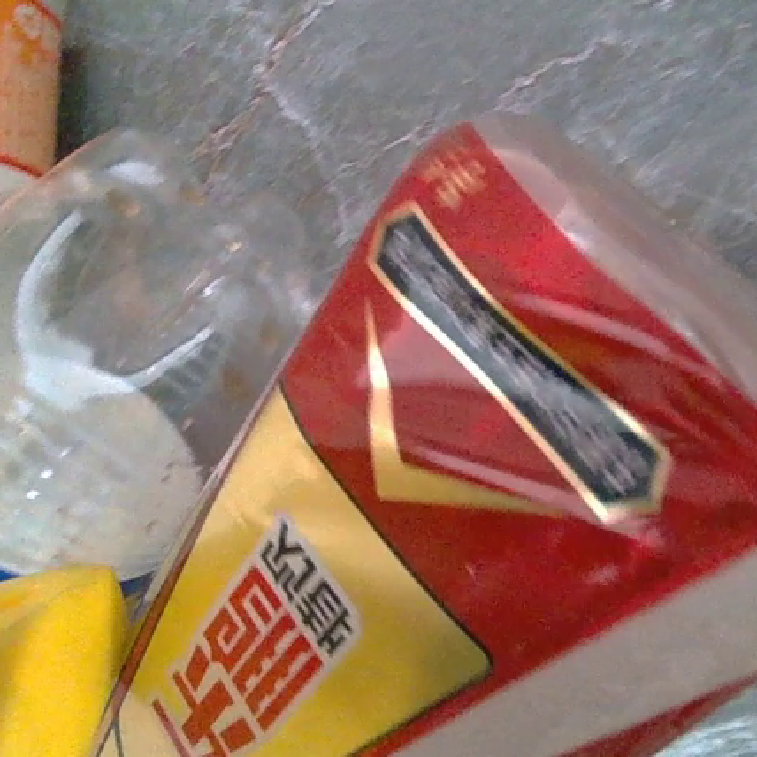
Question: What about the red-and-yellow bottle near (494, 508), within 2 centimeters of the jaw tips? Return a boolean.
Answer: False

